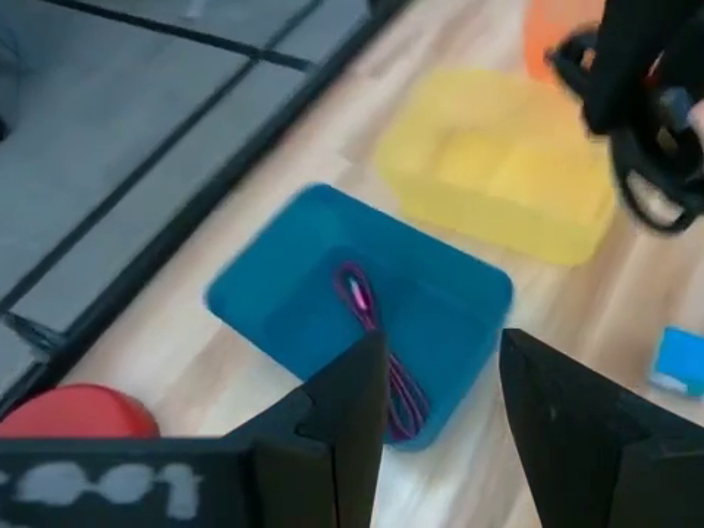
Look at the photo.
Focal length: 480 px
Operator: If a curtain were drawn across the photo starting from the right edge, would the light-blue charger block @ [693, 364] be hidden before the centre is?
Robot: Yes.
Operator: Which word, right or left, makes 'the light-blue charger block @ [693, 364] is not to the ___ of the gripper' true from the camera's view?
Robot: Left.
